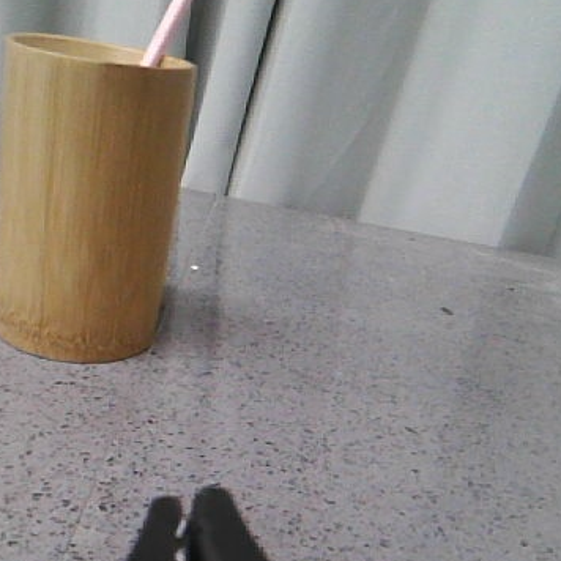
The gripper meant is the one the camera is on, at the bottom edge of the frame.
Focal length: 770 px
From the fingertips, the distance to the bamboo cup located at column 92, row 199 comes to 9 inches.
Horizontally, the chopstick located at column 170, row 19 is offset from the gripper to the left.
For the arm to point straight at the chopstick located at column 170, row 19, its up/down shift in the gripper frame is 3 inches up.
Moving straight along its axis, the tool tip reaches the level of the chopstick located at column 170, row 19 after 11 inches.
